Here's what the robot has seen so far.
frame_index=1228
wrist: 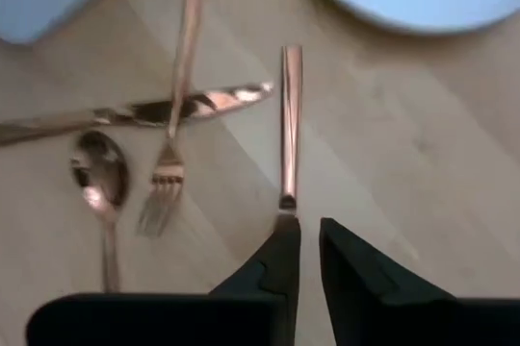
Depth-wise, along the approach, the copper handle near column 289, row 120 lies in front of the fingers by 0.119 m.
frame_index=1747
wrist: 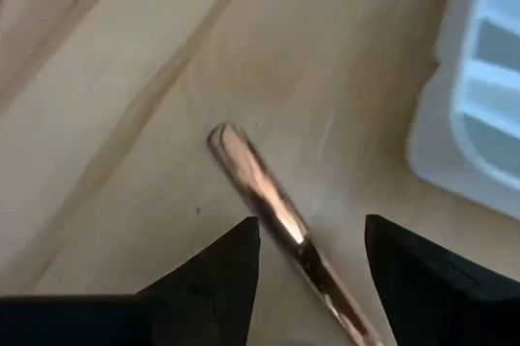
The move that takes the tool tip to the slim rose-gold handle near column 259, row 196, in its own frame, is 0.020 m to the left, 0.001 m up and 0.024 m forward.
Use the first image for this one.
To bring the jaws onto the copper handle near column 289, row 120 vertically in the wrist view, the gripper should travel 0.016 m up.
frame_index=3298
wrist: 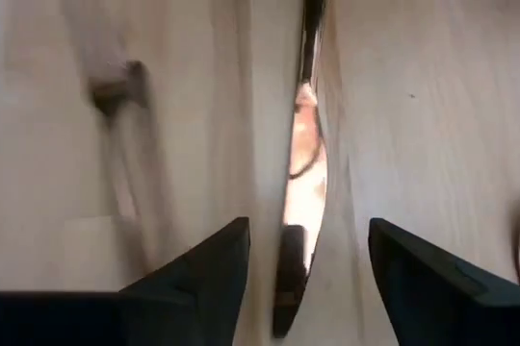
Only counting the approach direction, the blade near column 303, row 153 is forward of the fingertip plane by 0.053 m.
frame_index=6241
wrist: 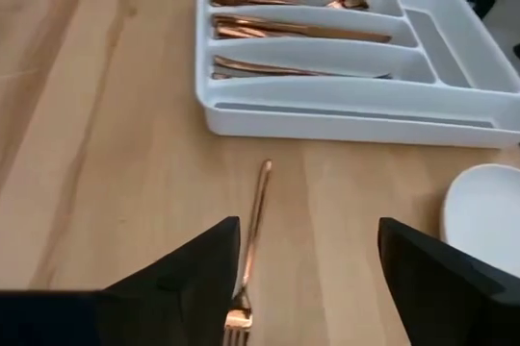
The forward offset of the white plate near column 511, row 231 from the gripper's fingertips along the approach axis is 0.173 m.
